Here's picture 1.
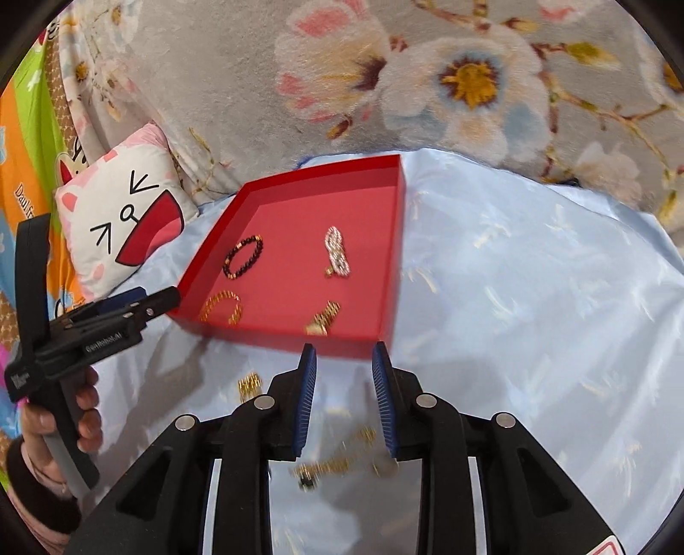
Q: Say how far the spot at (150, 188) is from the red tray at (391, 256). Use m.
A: 0.54 m
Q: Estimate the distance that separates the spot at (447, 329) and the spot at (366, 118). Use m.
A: 0.29 m
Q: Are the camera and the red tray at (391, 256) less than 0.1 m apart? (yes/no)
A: no
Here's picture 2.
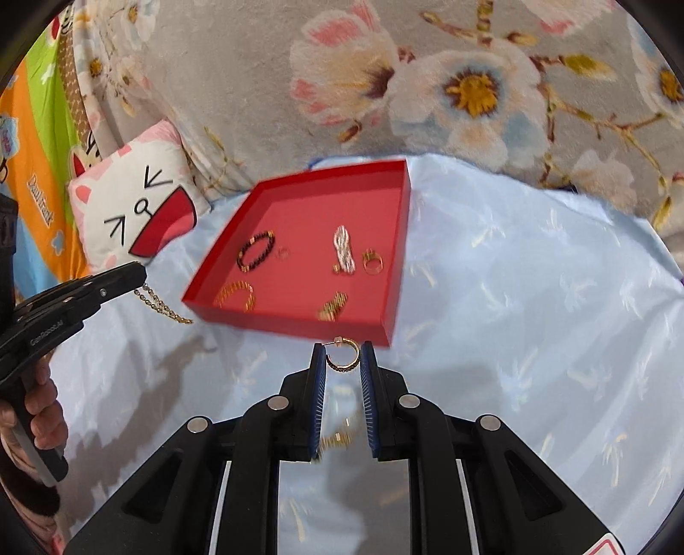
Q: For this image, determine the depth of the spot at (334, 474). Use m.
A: 0.16 m
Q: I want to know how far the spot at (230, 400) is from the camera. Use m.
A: 0.22 m
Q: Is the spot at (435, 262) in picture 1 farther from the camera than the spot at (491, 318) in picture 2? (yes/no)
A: yes
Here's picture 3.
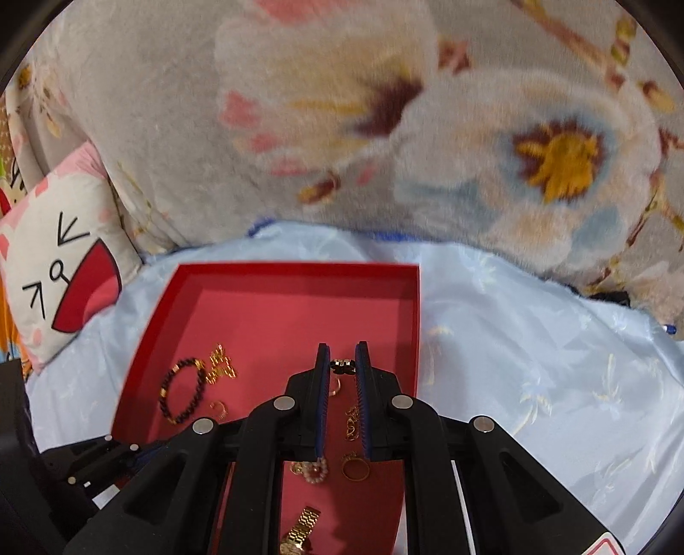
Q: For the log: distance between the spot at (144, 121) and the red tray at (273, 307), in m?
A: 0.25 m
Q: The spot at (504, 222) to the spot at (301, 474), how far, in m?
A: 0.25 m
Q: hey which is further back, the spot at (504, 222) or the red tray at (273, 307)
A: the red tray at (273, 307)
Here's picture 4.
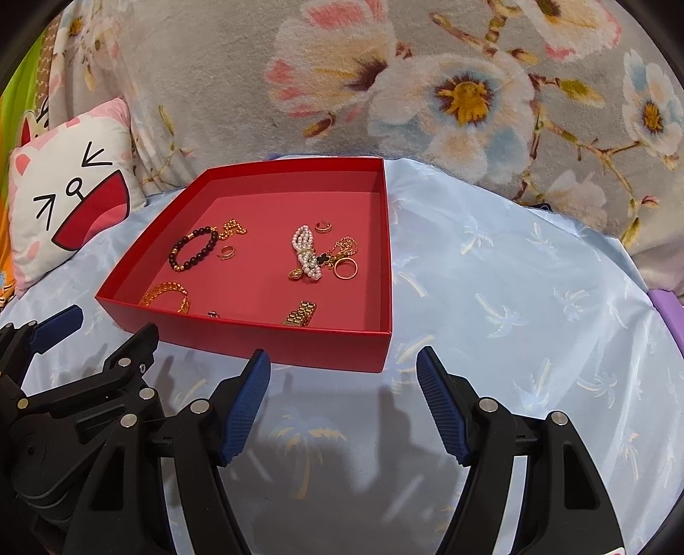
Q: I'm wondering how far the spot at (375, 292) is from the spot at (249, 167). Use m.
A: 0.24 m
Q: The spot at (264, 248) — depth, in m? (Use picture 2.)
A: 0.36 m
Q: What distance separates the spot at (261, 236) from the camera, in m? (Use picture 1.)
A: 0.35 m
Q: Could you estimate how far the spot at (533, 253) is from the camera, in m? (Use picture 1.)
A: 0.21 m
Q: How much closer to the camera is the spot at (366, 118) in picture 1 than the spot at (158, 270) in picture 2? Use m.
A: 0.14 m
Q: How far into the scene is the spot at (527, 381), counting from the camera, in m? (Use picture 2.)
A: 0.16 m
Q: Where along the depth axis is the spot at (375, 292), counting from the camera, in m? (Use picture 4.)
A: 0.21 m
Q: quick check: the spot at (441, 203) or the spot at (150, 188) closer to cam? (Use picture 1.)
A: the spot at (441, 203)
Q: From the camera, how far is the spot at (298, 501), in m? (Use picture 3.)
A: 0.14 m
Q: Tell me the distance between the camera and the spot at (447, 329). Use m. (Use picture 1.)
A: 0.20 m
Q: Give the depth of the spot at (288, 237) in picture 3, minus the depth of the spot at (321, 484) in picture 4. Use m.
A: 0.16 m
